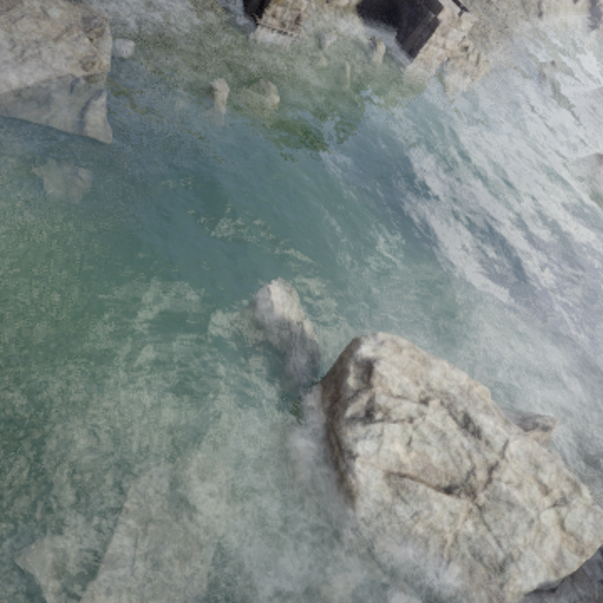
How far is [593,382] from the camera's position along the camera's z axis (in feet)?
67.0

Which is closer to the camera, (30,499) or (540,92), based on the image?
(30,499)

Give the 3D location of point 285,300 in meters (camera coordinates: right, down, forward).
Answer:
(-0.51, 0.00, 14.10)

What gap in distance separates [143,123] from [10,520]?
12.3 metres

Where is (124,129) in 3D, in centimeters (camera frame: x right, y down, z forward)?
(-548, -524, 1595)

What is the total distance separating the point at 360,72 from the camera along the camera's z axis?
85.5 feet

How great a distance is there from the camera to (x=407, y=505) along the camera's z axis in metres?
11.4

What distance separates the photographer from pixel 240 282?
51.2ft

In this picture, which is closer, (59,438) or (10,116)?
(59,438)

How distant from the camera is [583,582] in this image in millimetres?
13249

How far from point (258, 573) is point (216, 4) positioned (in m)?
20.7

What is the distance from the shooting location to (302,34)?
2313 centimetres

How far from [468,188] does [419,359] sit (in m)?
15.9

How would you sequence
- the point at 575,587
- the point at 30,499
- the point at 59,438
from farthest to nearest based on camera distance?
1. the point at 575,587
2. the point at 59,438
3. the point at 30,499

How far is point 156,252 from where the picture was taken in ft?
47.5

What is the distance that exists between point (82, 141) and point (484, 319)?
15.3m

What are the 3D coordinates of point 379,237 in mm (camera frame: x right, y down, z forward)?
(2701, -2346, 20756)

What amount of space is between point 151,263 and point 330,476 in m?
7.18

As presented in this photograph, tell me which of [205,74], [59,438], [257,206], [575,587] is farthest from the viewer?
[205,74]

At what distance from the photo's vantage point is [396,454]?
1146 cm

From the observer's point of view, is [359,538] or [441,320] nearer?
[359,538]

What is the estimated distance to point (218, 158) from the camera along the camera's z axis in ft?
58.6

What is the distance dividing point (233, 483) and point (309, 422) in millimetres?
2217
